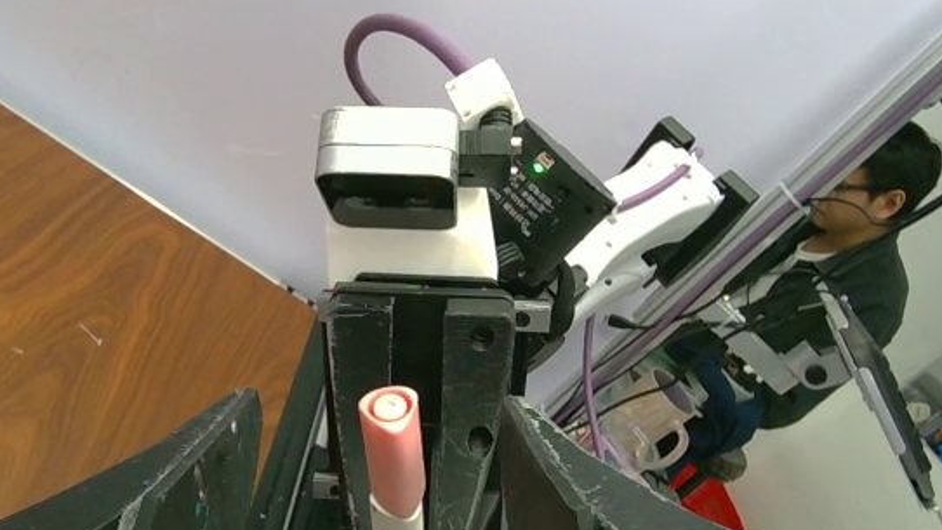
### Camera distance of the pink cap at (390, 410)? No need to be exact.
0.14 meters

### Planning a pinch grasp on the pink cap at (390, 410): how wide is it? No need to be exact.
0.01 meters

